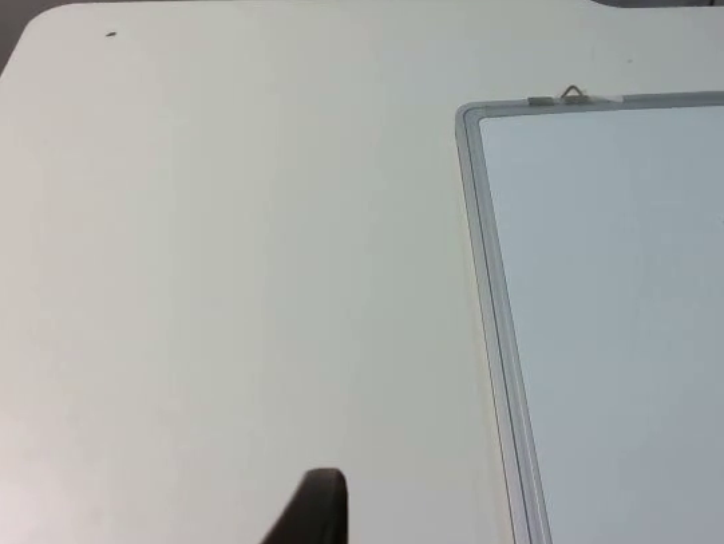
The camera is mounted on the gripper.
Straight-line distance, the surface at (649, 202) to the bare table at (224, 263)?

Roughly 28.3 centimetres

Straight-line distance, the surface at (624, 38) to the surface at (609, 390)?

Roughly 36.5 centimetres

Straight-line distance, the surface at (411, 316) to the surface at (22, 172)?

Roughly 30.8 centimetres

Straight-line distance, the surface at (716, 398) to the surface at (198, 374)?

Roughly 28.7 centimetres

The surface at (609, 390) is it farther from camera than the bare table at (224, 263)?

No

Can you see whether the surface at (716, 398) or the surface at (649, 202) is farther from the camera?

The surface at (649, 202)

